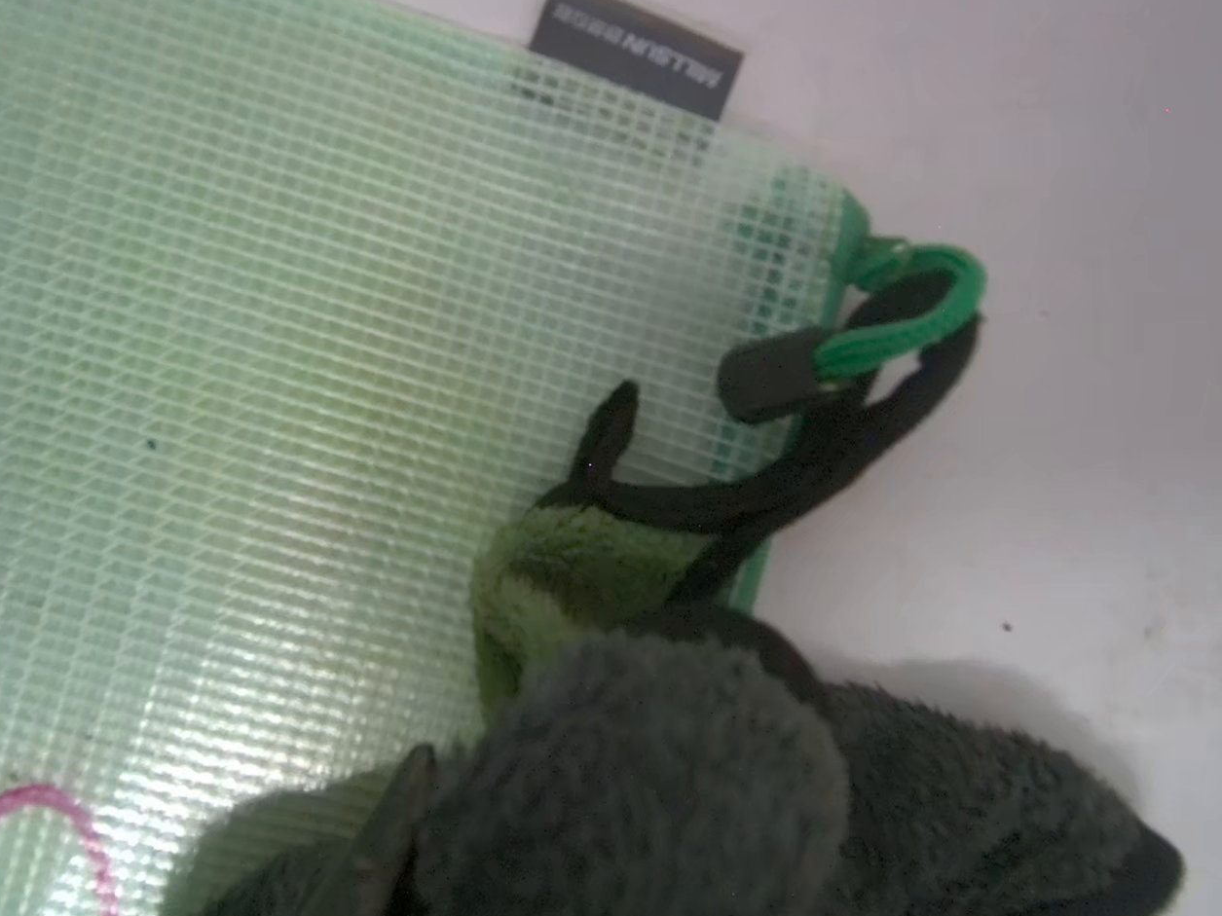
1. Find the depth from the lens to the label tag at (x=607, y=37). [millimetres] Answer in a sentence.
The label tag at (x=607, y=37) has a depth from the camera of 116 millimetres.
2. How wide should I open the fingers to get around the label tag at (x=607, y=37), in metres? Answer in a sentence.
From the image, the width of the label tag at (x=607, y=37) is estimated at 0.013 metres.
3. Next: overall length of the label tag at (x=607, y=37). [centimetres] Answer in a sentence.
Along its longest axis, the label tag at (x=607, y=37) measures 3.6 centimetres.
